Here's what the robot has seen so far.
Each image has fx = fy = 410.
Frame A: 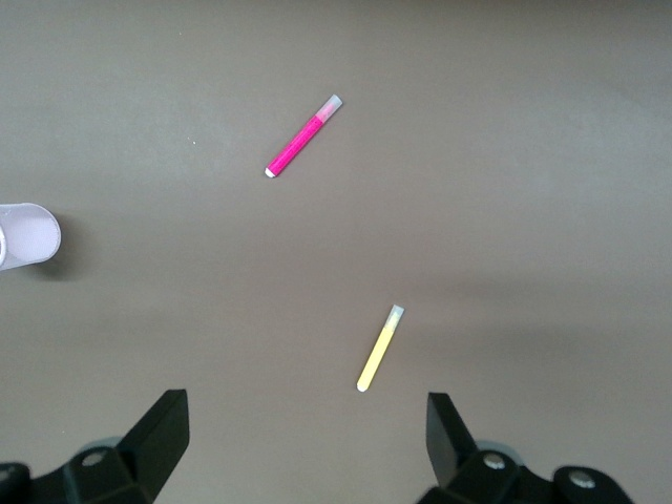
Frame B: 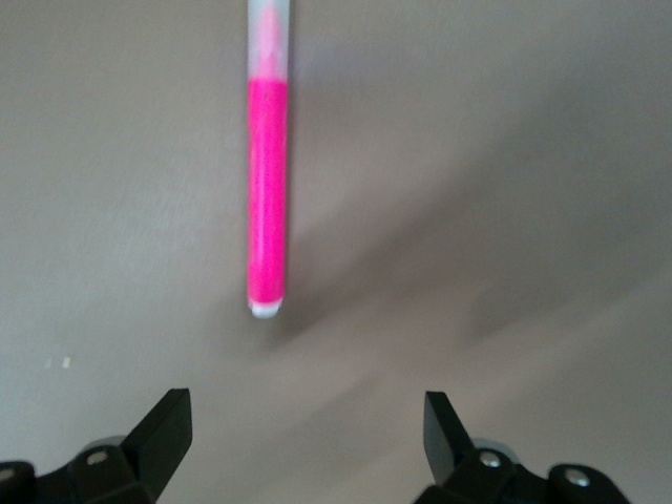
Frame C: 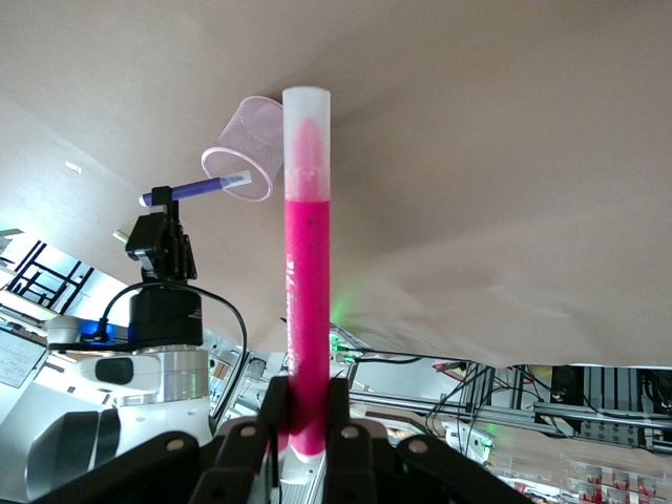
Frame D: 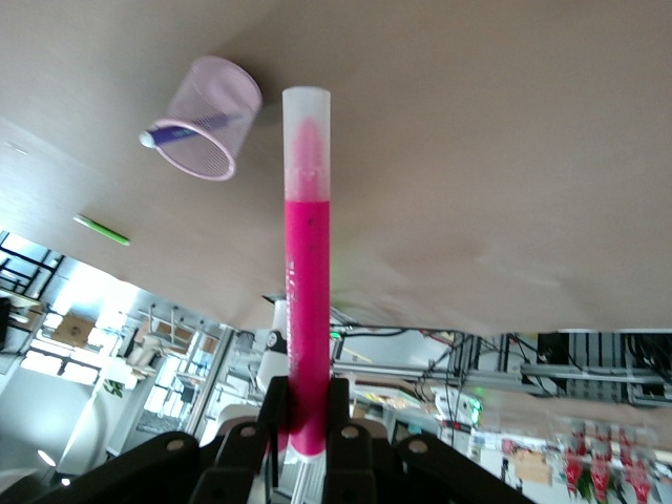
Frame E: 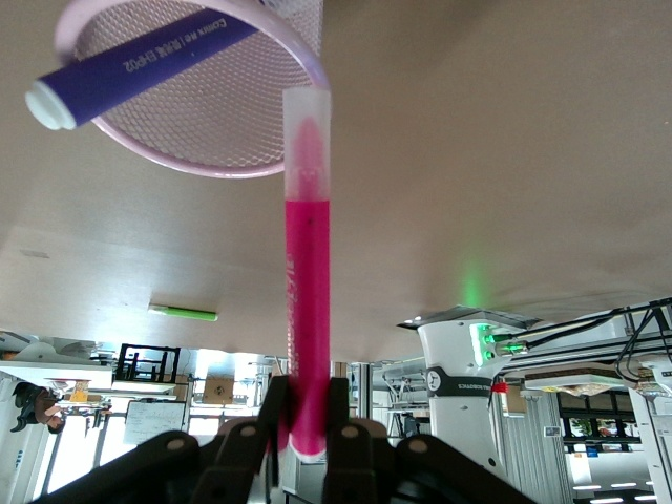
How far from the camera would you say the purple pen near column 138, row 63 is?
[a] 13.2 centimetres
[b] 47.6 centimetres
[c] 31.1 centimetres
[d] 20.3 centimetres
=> a
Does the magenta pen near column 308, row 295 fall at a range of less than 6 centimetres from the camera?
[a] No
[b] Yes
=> a
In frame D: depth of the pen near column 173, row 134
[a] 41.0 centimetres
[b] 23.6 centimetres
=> a
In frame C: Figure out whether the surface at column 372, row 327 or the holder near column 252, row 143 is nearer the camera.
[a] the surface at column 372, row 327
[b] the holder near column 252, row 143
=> b
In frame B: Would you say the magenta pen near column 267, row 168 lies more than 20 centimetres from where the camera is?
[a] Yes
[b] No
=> b
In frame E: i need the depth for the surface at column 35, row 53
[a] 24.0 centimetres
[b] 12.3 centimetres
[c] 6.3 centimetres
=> a
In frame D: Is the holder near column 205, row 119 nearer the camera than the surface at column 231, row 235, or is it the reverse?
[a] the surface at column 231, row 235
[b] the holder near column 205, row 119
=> b
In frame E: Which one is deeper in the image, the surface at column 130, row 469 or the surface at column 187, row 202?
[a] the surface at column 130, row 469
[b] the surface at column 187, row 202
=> b
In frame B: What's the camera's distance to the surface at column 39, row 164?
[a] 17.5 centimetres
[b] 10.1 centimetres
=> a
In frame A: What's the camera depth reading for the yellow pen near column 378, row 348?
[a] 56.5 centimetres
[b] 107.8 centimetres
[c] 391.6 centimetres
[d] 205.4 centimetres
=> a
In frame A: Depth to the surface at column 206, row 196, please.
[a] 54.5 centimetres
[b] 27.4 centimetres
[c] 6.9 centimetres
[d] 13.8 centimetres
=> a
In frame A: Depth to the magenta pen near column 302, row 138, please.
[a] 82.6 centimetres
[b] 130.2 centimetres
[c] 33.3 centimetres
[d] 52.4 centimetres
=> d
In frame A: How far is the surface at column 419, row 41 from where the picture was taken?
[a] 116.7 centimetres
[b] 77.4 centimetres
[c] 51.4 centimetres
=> c
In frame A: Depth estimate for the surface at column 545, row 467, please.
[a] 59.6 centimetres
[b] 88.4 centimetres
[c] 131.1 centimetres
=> a
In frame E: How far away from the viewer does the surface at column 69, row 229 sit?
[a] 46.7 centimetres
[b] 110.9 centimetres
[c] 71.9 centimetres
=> a
